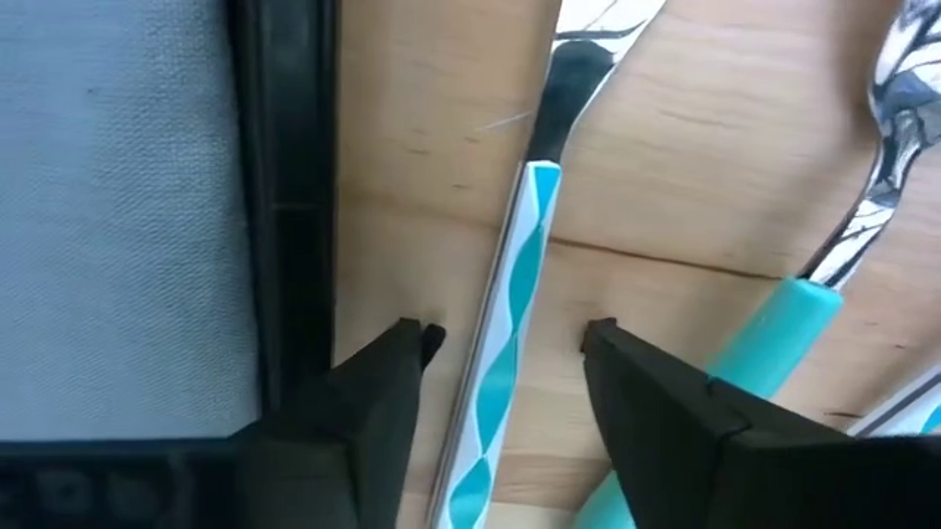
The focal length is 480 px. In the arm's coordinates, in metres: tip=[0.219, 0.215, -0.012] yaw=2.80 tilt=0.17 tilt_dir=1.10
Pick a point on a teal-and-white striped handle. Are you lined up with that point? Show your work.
Teal-and-white striped handle: at (518, 279)
Where the gripper would land: (513, 345)
Offset right in the picture ~ 0.000 m
Offset up in the picture ~ 0.020 m
Picture right, in the arm's axes = (cos(yaw), sin(yaw)) = (cos(2.80), sin(2.80)) = (-0.942, 0.335)
Picture up, in the arm's axes = (-sin(yaw), cos(yaw)) = (-0.335, -0.942)
Move = offset right * picture right + offset up * picture up = 0.000 * (-0.942, 0.335) + 0.020 * (-0.335, -0.942) = (-0.007, -0.019) m
Target = tip + move = (0.219, 0.215) + (-0.007, -0.019) = (0.212, 0.196) m
Distance to move = sqrt((-0.007)**2 + (-0.019)**2) = 0.02025 m
Lined up (within 0.02 m)? 0.02025 >= 0.02, so no
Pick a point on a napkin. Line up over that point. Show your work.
Napkin: at (118, 206)
Where the gripper would land: (513, 345)
Offset right in the picture ~ -0.069 m
Offset up in the picture ~ 0.039 m
Picture right, in the arm's axes = (cos(yaw), sin(yaw)) = (cos(2.80), sin(2.80)) = (-0.942, 0.335)
Picture up, in the arm's axes = (-sin(yaw), cos(yaw)) = (-0.335, -0.942)
Move = offset right * picture right + offset up * picture up = -0.069 * (-0.942, 0.335) + 0.039 * (-0.335, -0.942) = (0.052, -0.060) m
Target = tip + move = (0.219, 0.215) + (0.052, -0.060) = (0.271, 0.155) m
Distance to move = sqrt(0.052**2 + (-0.060)**2) = 0.079 m
Lined up before moving (within 0.02 m)? 0.079 >= 0.02, so no
